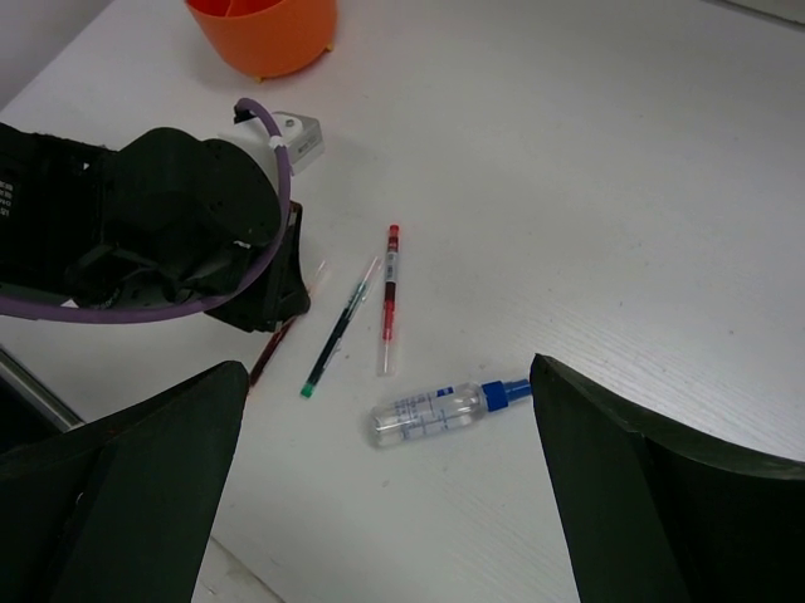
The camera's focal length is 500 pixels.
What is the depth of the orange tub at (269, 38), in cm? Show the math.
Physical size ≈ 12.7 cm
Edges: (209, 39), (332, 39)
Apparent size = 332 − 209 = 123 px
Depth = focal length × physical size ÷ apparent size = 500 × 12.7 ÷ 123 = 51.6 cm
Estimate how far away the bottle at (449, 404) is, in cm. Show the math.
Physical size ≈ 3.3 cm
Edges: (445, 389), (456, 429)
Apparent size = √((456 − 445)² + (429 − 389)²) = 41 px
Depth = focal length × physical size ÷ apparent size = 500 × 3.3 ÷ 41 = 40.2 cm
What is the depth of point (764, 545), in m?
0.055
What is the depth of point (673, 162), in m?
0.457
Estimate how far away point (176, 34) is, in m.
0.604
